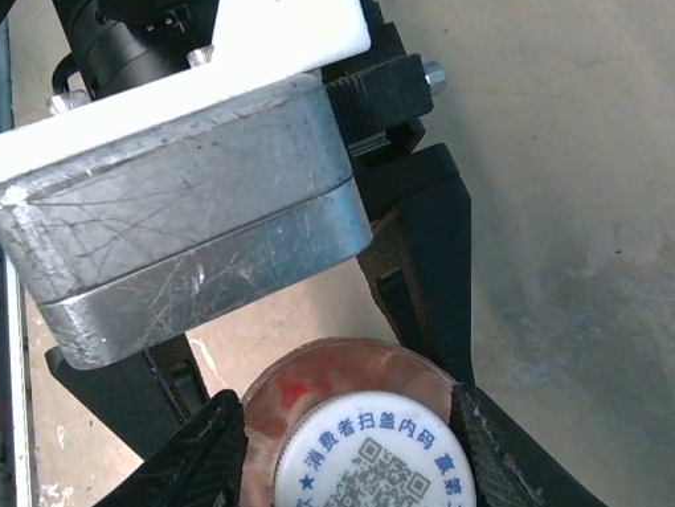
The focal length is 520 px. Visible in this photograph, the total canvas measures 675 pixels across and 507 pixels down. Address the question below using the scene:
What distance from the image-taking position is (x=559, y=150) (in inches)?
11.88

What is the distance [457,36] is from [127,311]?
330 millimetres

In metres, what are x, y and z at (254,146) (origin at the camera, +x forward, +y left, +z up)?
(0.060, 0.010, 0.012)

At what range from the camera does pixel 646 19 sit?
1.074 ft

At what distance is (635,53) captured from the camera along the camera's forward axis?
31.9 centimetres

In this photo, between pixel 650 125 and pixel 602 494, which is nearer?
pixel 602 494

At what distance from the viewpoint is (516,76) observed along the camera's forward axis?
32.1cm

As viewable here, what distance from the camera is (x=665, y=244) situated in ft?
0.911

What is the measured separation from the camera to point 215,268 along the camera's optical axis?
6.1 centimetres

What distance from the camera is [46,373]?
0.283 meters

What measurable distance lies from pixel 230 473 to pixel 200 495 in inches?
0.64

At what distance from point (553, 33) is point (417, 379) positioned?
0.299 metres

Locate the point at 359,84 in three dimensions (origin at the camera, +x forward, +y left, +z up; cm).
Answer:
(7.1, -0.3, 2.3)

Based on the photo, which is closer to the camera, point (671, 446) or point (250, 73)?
point (250, 73)

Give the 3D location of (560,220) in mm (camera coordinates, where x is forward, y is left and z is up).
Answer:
(287, -124, 18)

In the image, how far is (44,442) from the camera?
0.889ft

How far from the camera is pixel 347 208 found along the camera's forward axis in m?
0.065

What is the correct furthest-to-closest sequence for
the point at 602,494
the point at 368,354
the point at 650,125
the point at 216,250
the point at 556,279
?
the point at 650,125, the point at 556,279, the point at 602,494, the point at 368,354, the point at 216,250

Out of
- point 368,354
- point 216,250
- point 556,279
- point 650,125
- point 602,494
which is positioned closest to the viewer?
point 216,250

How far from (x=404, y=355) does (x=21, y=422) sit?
0.253m

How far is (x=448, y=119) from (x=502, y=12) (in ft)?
0.303

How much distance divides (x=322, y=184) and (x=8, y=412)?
29.7 cm
